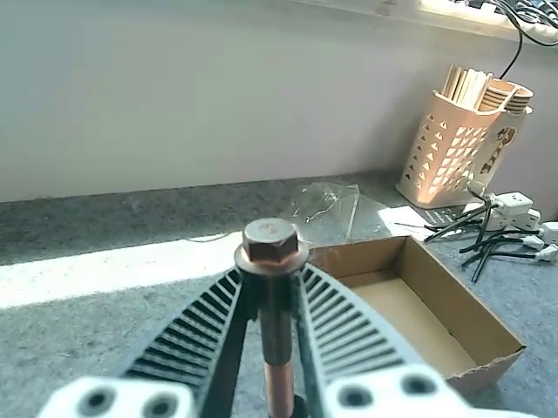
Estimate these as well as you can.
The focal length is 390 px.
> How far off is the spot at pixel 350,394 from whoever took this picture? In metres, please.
0.077 m
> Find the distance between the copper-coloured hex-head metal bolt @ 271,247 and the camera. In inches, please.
4.2 in
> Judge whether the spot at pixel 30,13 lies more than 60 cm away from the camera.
No
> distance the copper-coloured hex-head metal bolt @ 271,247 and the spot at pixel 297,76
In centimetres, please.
44.2 cm
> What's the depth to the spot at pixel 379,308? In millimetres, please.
398 mm
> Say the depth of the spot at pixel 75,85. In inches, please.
15.7 in
